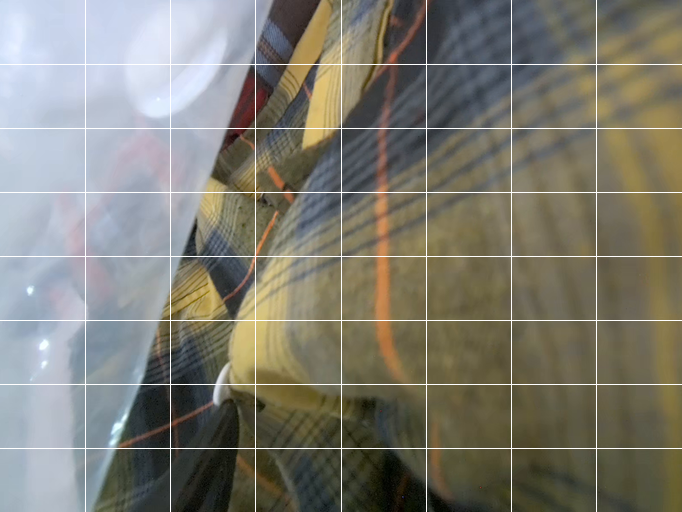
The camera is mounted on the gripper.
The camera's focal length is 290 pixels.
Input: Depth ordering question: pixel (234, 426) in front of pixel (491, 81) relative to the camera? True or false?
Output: false
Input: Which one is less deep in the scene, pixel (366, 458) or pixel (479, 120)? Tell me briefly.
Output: Closer: pixel (479, 120)
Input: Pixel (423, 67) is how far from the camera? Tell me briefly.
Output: Its depth is about 5.5 cm.
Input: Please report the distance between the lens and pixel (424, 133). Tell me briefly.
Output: Around 5.3 cm.
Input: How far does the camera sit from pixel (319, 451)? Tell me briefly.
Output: 7.1 cm or so.
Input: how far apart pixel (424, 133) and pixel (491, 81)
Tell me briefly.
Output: Looks like 1.2 cm.
